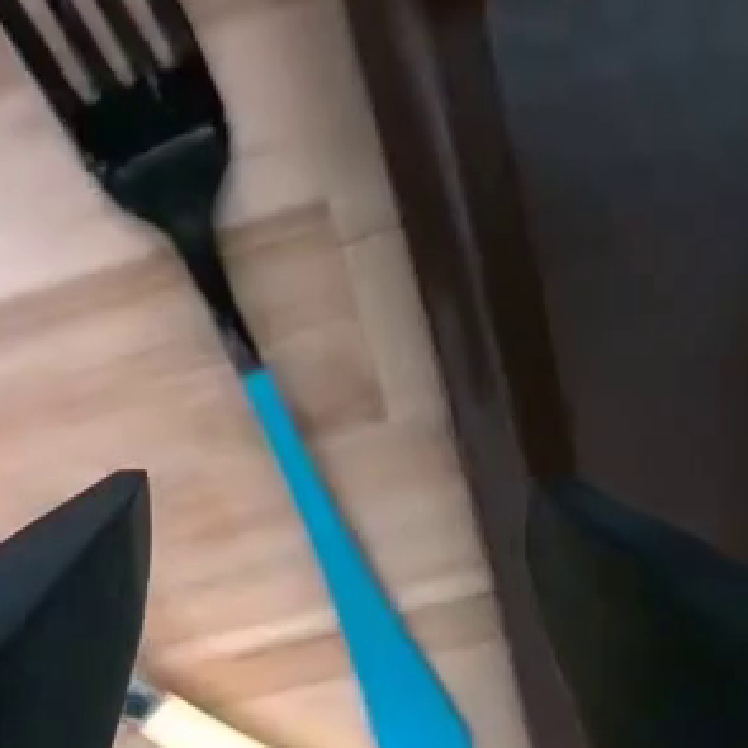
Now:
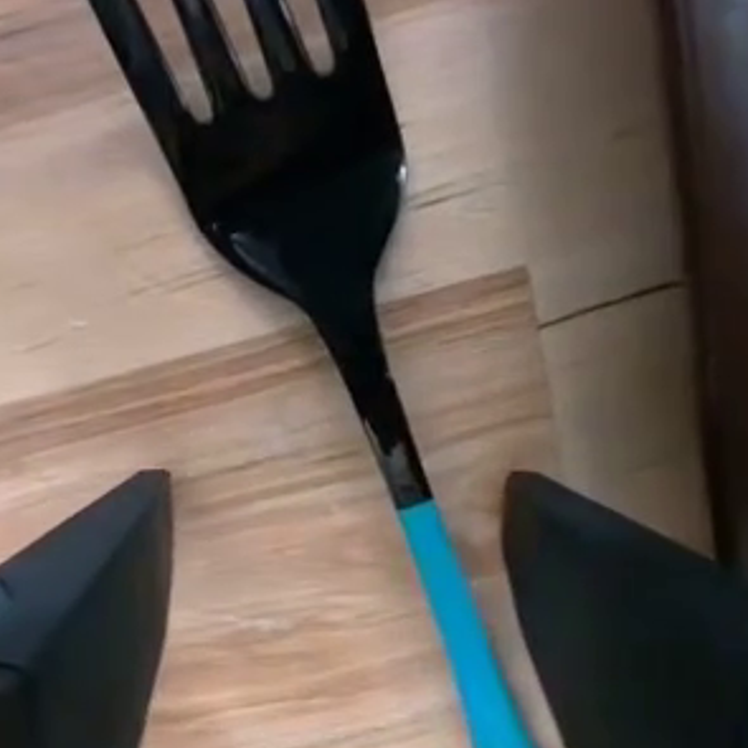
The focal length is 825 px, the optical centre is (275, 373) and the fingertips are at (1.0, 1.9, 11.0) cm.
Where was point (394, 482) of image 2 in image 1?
[240, 366]
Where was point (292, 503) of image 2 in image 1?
[175, 383]
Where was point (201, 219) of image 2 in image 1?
[95, 172]
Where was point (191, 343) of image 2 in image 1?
[95, 263]
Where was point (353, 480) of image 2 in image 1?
[216, 364]
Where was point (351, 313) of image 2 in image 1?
[197, 240]
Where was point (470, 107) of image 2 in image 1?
[274, 89]
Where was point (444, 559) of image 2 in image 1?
[286, 426]
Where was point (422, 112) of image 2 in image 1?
[240, 93]
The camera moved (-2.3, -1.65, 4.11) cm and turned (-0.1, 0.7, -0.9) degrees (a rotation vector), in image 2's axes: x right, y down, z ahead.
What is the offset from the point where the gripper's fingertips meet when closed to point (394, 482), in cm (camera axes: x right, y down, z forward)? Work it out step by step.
Match in image 1: (240, 366)
Lens distortion: small
Without the rotation = (240, 366) rotated by (0.1, -0.7, 0.9) degrees = (230, 364)
Parallax in x = 230 - 394 = -164 px
Pixels from centre = 230 - 275 = -45 px
Depth = (focal length * move right - pixels from centre * move ahead) / parallax = (825 * (-2.3) - (-45) * 4.11) / (-164) = (-1897.5 - (-184.95)) / (-164) = -1712.55 / (-164) = 10.4 cm
Right of the camera = (x - centre x) * depth / focal length = (394 - 275) * 10.4 / 825 = 1.5 cm
Down from the camera = (y - centre y) * depth / focal length = (482 - 373) * 10.4 / 825 = 1.4 cm
From the fingertips = (right, down, depth) - fingertips = (1.5, 1.4, 10.4) - (1.0, 1.9, 11.0) = (0.5, -0.5, -0.6) cm
If I closed now, would that point be between the fingertips? yes
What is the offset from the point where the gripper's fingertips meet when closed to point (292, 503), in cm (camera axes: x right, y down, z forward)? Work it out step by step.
Match in image 1: (175, 383)
Lens distortion: small
Without the rotation = (175, 383) rotated by (0.1, -0.7, 0.9) degrees = (165, 380)
Parallax in x = 165 - 292 = -127 px
Pixels from centre = 165 - 275 = -110 px
Depth = (focal length * move right - pixels from centre * move ahead) / parallax = (825 * (-2.3) - (-110) * 4.11) / (-127) = (-1897.5 - (-452.1)) / (-127) = -1445.4 / (-127) = 11.4 cm
Right of the camera = (x - centre x) * depth / focal length = (292 - 275) * 11.4 / 825 = 0.2 cm
Down from the camera = (y - centre y) * depth / focal length = (503 - 373) * 11.4 / 825 = 1.8 cm
From the fingertips = (right, down, depth) - fingertips = (0.2, 1.8, 11.4) - (1.0, 1.9, 11.0) = (-0.8, -0.1, 0.4) cm
If I closed now, would that point be between the fingertips? yes
